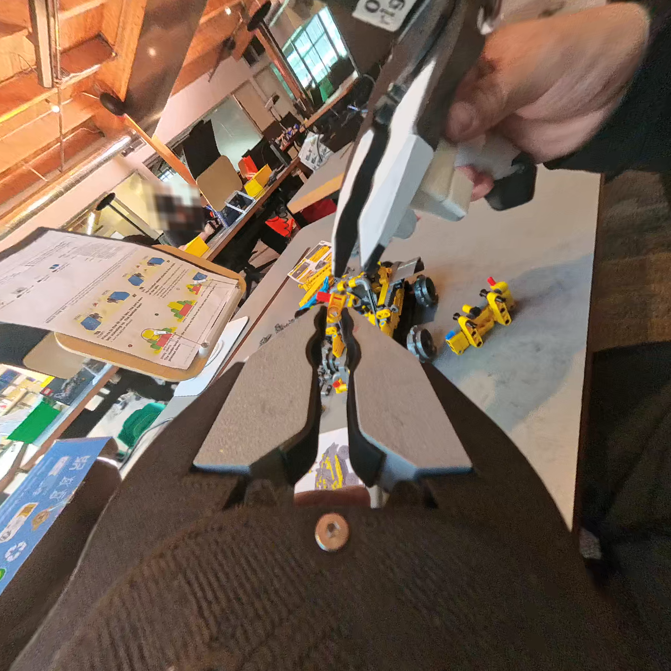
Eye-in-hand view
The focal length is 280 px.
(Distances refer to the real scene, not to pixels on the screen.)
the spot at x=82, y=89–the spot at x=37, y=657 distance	789.4 cm
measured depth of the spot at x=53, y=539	25.8 cm
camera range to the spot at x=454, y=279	34.7 cm
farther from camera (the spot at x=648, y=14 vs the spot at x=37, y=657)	the spot at x=648, y=14
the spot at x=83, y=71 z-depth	418.2 cm
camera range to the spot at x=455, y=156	15.7 cm
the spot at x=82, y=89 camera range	493.9 cm
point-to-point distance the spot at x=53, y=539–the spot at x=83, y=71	667.3 cm
